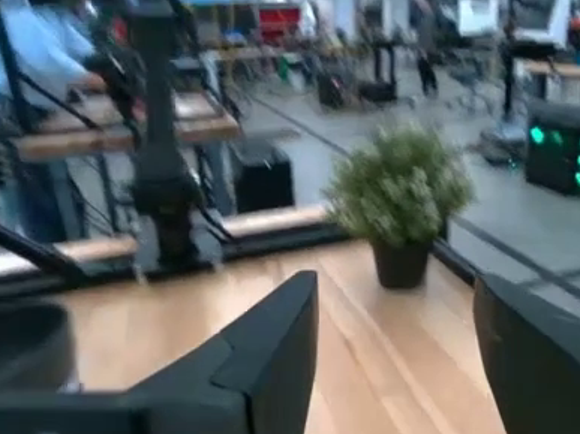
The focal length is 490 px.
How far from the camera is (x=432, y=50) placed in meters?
5.19

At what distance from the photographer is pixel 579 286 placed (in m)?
2.11

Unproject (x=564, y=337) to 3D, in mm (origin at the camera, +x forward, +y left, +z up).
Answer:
(68, -41, -18)

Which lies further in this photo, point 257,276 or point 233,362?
point 257,276

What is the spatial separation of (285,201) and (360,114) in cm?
303.9

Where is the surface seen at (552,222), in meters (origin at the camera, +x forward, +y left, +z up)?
(2.787, -1.592, -0.031)

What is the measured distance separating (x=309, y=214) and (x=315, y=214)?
11 millimetres

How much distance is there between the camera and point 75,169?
1945 mm

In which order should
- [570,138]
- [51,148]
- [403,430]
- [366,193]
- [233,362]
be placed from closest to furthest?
[233,362] → [403,430] → [366,193] → [51,148] → [570,138]

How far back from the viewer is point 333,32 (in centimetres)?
527.0

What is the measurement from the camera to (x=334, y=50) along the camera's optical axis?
5.34 meters

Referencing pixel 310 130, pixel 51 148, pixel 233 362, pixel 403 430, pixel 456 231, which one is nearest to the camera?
pixel 233 362

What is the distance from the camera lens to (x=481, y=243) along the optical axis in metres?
2.63

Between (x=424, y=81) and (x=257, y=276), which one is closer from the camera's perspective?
(x=257, y=276)

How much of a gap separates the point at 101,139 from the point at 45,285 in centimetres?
122.8

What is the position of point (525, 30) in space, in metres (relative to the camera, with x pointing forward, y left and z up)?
(3.958, -2.015, 1.601)

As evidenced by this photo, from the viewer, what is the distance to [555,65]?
327.2cm

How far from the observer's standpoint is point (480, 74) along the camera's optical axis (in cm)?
519.4

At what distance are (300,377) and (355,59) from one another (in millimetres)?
5600

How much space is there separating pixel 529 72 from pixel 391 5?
216.1 cm

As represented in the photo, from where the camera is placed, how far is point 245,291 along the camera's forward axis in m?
0.68

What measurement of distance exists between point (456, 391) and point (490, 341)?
16.10 inches

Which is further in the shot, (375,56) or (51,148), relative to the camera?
(375,56)
